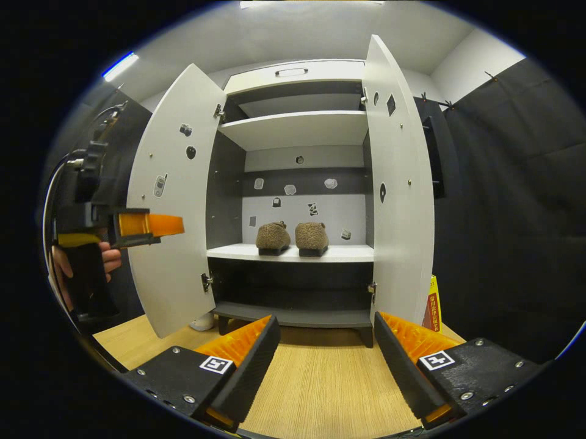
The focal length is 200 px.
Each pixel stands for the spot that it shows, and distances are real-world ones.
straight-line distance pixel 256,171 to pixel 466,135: 118.0 cm.
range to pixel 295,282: 75.3 cm.
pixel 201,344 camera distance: 44.7 cm.
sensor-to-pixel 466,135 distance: 66.6 cm.
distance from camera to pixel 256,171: 81.5 cm.
